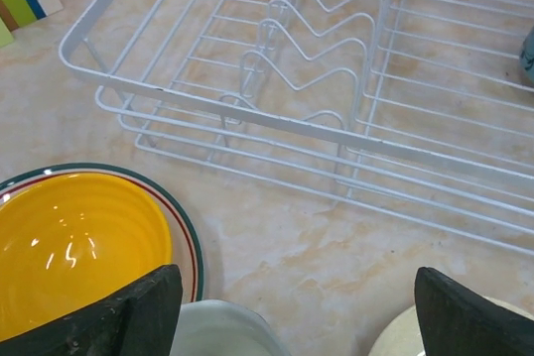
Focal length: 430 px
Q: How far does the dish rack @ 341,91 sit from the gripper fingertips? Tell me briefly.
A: I'd put it at 28.8 cm.
